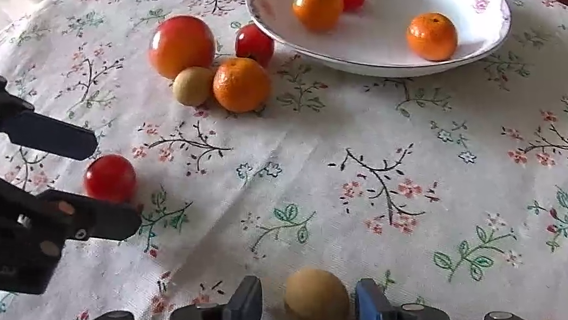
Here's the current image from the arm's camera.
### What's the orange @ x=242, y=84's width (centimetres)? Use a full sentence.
The orange @ x=242, y=84 is approximately 3.2 cm in width.

